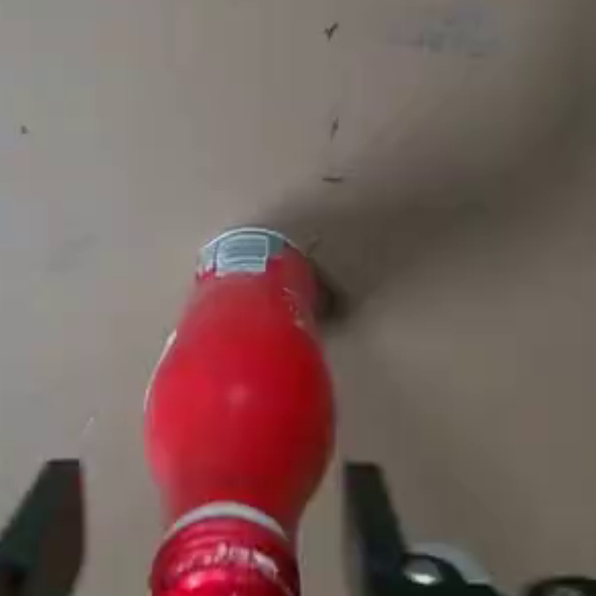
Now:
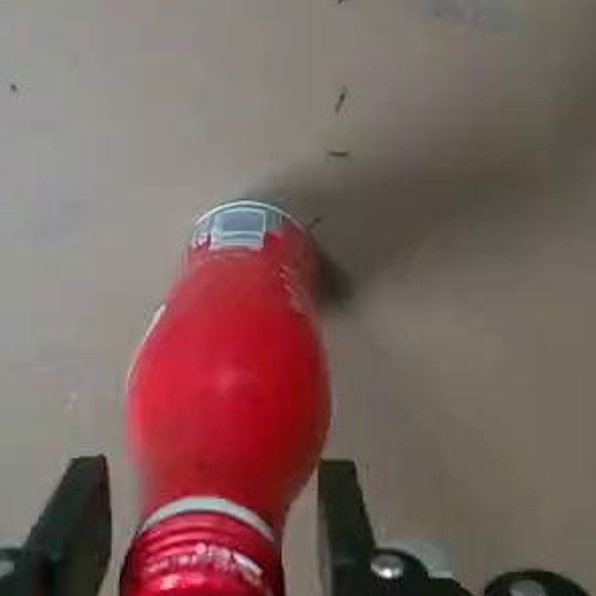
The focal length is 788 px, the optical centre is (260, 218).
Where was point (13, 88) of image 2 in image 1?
[22, 130]
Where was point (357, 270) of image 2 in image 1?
[357, 290]
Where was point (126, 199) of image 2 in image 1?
[131, 229]
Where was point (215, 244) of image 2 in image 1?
[221, 270]
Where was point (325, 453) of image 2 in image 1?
[336, 459]
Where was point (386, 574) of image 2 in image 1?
on the gripper
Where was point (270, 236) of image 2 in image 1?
[273, 260]
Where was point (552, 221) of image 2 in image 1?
[540, 238]
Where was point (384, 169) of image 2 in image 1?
[377, 193]
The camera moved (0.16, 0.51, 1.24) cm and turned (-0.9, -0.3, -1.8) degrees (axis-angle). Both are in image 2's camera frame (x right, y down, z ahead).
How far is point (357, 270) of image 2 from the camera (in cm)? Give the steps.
Same point in image 1: (357, 290)
Lens distortion: small
With the camera's turn undone = (357, 290) rotated by (0.9, 0.3, 1.8) degrees = (359, 281)
Disparity in y = 281 - 270 = 11 px
Pixels from centre = 281 - 218 = 63 px
Depth = (focal length * move down - pixels from centre * move ahead) / disparity = (788 * 0.51 - 63 * 1.24) / 11 = (401.88 - 78.12) / 11 = 323.76 / 11 = 29.4 cm
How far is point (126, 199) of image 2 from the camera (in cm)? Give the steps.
Same point in image 1: (131, 229)
Lens distortion: small
With the camera's turn undone = (131, 229) rotated by (0.9, 0.3, 1.8) degrees = (135, 213)
Disparity in y = 213 - 199 = 14 px
Pixels from centre = 213 - 218 = -5 px
Depth = (focal length * move down - pixels from centre * move ahead) / disparity = (788 * 0.51 - (-5) * 1.24) / 14 = (401.88 - (-6.2)) / 14 = 408.08 / 14 = 29.1 cm
